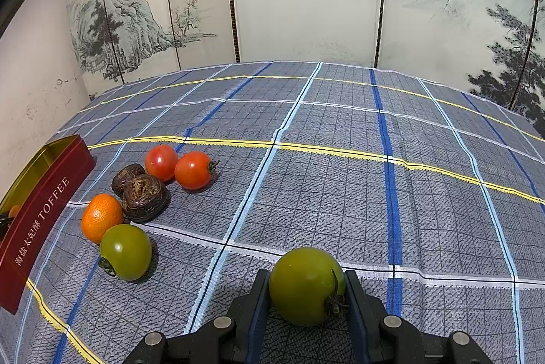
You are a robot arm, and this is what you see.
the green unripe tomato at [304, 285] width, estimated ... 3.4 centimetres
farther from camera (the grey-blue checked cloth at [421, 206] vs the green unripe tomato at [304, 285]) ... The grey-blue checked cloth
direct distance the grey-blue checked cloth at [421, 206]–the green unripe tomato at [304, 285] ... 11.7 centimetres
